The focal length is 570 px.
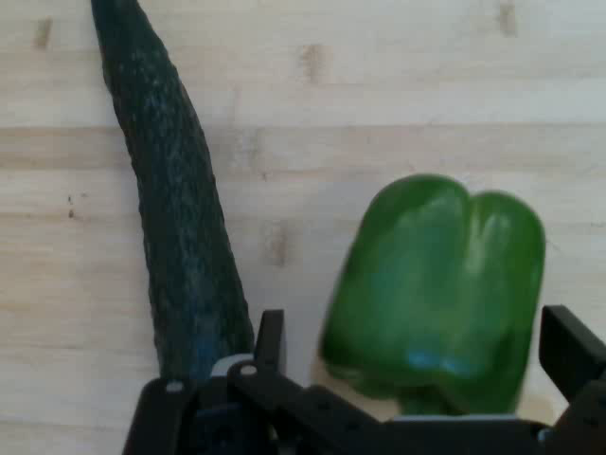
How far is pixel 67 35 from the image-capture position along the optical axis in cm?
32.0

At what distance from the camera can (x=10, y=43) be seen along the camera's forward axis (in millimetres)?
323

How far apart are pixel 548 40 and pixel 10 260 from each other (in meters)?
0.28

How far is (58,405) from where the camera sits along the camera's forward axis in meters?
0.25

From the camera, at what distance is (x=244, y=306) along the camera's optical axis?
0.23m

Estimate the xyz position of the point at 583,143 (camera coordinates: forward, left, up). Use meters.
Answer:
(0.257, -0.125, 0.037)

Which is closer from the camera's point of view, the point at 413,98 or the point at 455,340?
the point at 455,340

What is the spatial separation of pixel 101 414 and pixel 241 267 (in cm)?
8.4

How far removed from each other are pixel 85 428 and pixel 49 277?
0.07 meters

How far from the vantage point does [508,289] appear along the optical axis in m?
0.18

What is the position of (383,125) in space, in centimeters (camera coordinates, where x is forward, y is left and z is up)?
(27.4, -3.8, 4.9)

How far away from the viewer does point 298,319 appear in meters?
0.24

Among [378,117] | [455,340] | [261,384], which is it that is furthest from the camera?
[378,117]

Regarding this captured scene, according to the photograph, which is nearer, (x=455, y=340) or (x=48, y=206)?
(x=455, y=340)

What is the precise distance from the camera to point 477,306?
179 mm

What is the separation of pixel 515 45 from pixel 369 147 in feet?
0.29

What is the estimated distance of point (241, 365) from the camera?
133 millimetres
